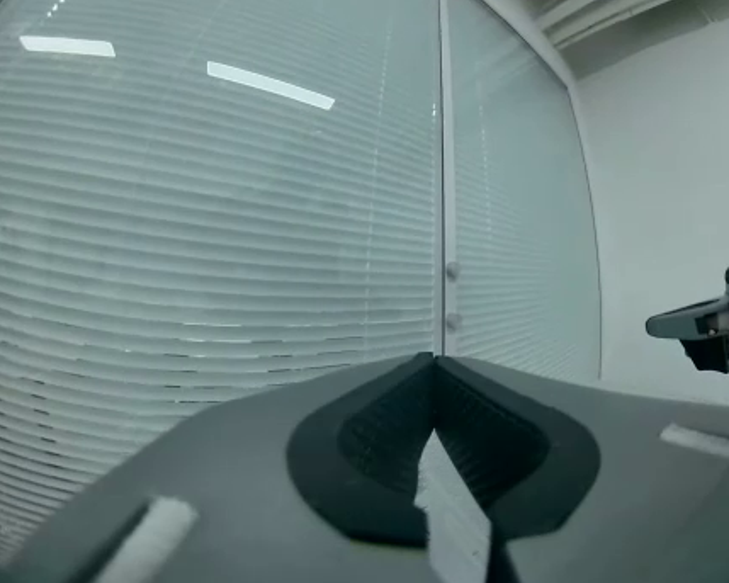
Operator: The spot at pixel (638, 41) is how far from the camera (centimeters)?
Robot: 54.1 centimeters, roughly.
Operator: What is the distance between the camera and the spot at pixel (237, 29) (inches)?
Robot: The spot at pixel (237, 29) sits about 12.5 inches away.
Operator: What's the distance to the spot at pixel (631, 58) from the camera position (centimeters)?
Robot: The camera is 63.4 centimeters from the spot at pixel (631, 58).
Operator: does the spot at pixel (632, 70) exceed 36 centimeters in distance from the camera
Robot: yes
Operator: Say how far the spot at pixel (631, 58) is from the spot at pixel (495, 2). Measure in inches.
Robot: 46.5 inches
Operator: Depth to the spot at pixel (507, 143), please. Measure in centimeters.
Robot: The spot at pixel (507, 143) sits about 64.3 centimeters away.
